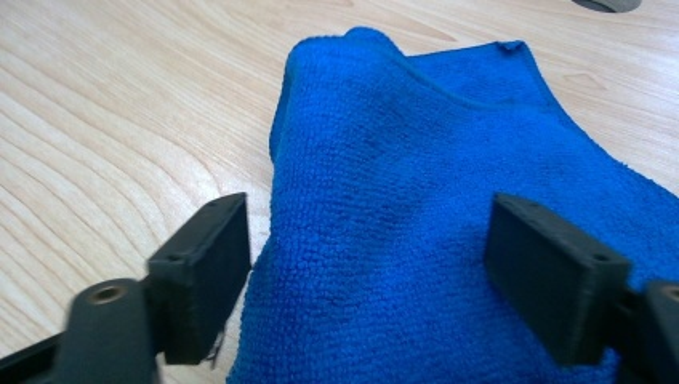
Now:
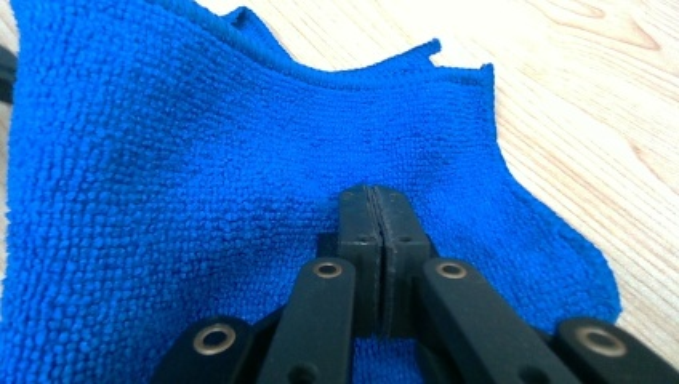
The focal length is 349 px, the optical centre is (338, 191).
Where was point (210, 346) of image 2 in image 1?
on the gripper
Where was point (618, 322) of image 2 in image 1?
hidden
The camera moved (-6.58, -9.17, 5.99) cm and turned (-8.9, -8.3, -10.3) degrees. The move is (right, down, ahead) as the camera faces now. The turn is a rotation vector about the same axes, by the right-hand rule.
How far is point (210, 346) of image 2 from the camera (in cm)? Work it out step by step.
Same point in image 1: it moves with the camera, so can't triangulate
Depth ≈ 5.4 cm
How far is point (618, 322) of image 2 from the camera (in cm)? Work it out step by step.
Same point in image 1: hidden, so can't triangulate
Depth ≈ 9.4 cm
